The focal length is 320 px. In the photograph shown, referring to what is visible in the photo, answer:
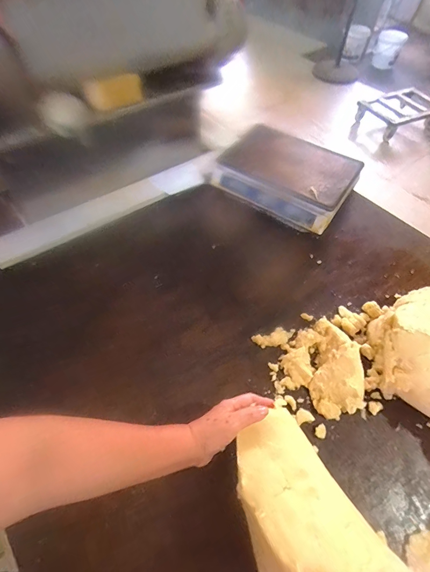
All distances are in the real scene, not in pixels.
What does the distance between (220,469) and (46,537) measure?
26.5 cm

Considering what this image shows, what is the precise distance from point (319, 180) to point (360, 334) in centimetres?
39.8

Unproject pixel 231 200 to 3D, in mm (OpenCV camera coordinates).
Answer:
(47, -244, 911)

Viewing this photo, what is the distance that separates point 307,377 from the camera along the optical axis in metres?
0.616

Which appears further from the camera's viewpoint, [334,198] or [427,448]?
[334,198]

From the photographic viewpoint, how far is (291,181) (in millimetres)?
815

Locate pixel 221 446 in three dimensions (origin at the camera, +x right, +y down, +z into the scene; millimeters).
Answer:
(8, 217, 430)

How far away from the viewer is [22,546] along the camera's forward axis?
1.474 ft

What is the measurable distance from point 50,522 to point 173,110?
34.96 inches

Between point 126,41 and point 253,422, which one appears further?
point 126,41

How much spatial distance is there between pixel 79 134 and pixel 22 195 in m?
0.455

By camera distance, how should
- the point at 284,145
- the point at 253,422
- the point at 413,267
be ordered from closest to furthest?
the point at 253,422 → the point at 413,267 → the point at 284,145

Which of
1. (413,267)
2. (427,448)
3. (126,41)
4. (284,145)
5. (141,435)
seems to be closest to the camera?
(141,435)

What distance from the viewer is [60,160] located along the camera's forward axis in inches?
31.60

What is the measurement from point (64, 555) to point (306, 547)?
1.123 feet

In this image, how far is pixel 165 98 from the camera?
76.6 centimetres

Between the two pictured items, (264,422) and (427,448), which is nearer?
(264,422)

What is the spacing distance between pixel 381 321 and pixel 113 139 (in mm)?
758

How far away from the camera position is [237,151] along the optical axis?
922mm

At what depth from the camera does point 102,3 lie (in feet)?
1.723

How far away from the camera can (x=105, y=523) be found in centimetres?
47.6

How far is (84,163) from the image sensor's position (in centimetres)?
84.8

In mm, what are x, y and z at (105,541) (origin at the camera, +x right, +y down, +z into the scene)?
(-160, 374, 465)
